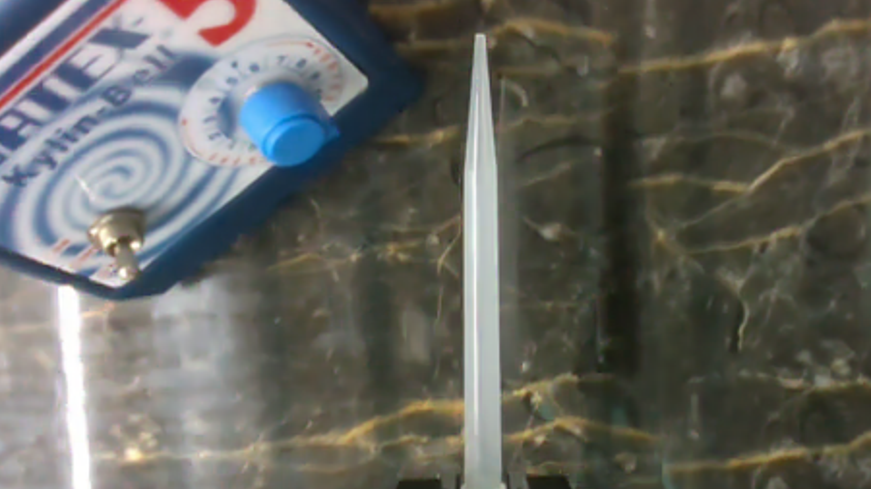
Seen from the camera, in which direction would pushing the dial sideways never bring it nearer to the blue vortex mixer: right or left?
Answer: Right
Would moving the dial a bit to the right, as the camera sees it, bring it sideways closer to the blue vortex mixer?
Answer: No
